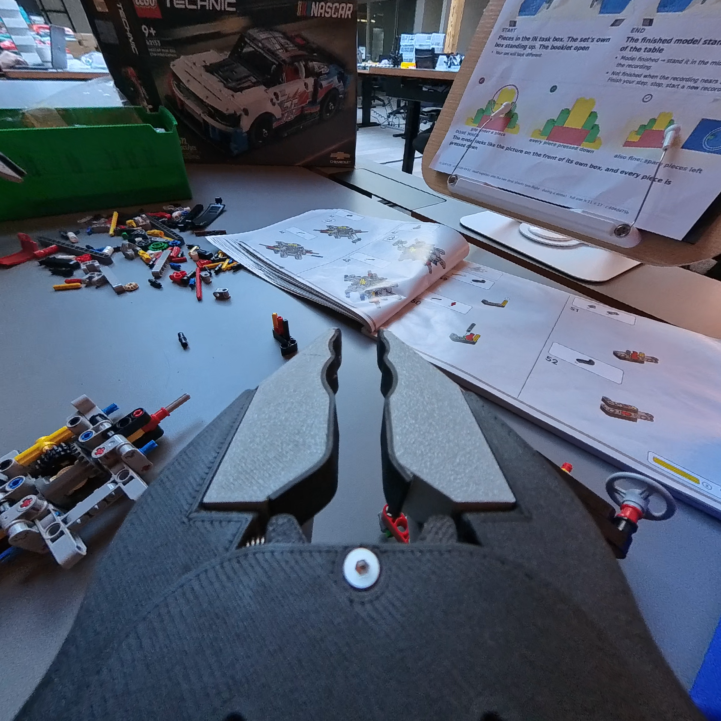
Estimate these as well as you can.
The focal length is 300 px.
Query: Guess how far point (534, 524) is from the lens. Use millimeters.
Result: 60
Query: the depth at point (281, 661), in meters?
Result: 0.040
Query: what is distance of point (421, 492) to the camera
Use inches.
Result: 2.6
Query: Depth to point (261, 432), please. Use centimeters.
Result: 8.0
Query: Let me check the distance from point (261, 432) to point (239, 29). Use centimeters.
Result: 77.8
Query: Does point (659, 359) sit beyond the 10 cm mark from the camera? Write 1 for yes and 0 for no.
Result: 1
